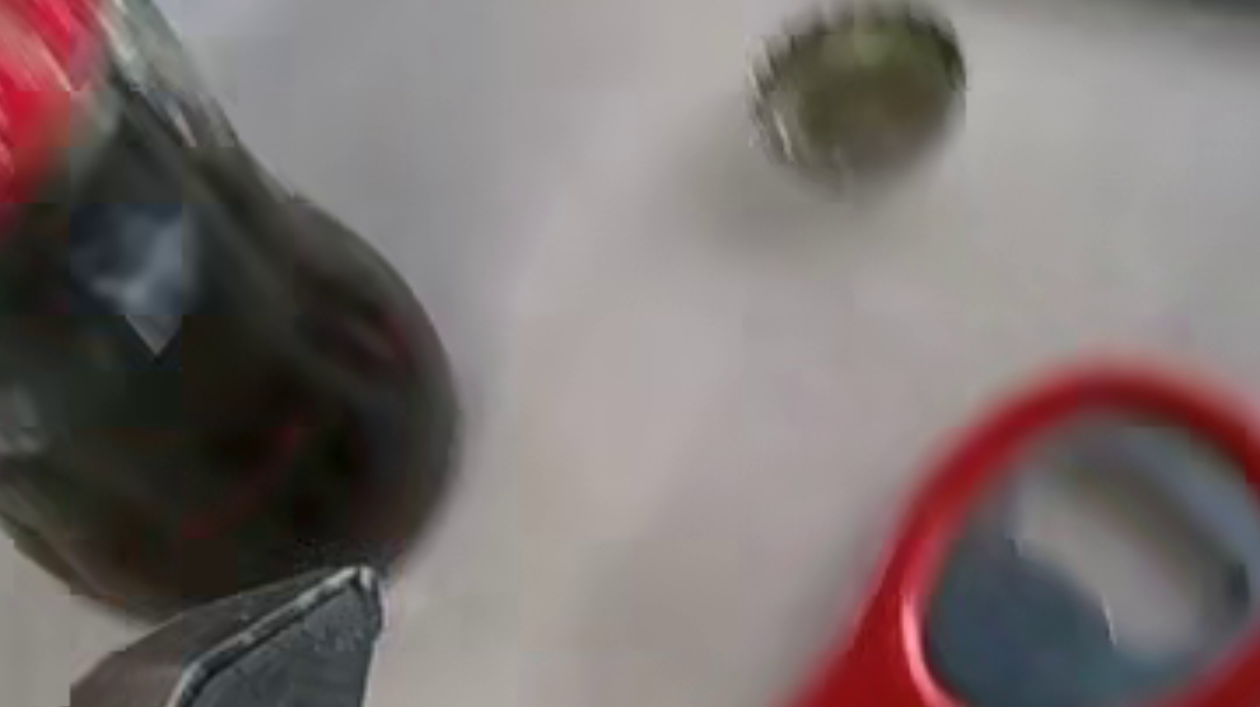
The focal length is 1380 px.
Q1. Give your best guess for how wide the loose cap @ x=855, y=82 is. Measure in inches. Round it.
A1. 1 inch.

Q2. Compute the norm of the vector from the loose cap @ x=855, y=82 to the red bottle opener @ x=985, y=677. Measure in inches. Round it.
A2. 3 inches.

Q3. Find the depth of the loose cap @ x=855, y=82. Measure in inches. Round it.
A3. 7 inches.

Q4. What's the z-distance of the red bottle opener @ x=985, y=677 from the camera (inches)? Round it.
A4. 6 inches.

